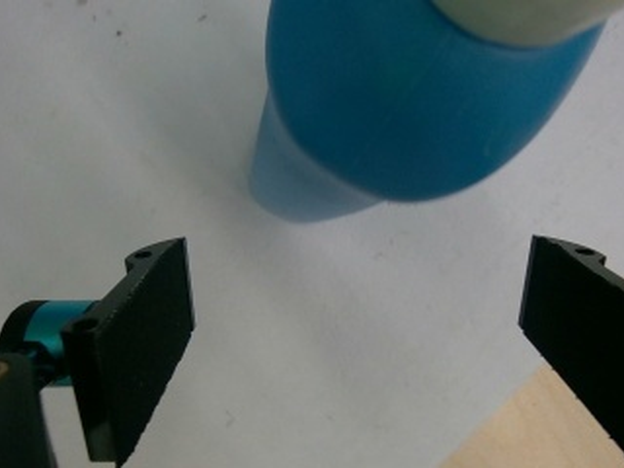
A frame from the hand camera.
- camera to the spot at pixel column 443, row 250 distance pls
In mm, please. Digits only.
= 238
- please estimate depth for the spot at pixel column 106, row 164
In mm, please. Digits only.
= 207
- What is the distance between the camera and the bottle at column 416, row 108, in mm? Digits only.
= 59
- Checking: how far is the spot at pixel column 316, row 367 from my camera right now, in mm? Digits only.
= 227
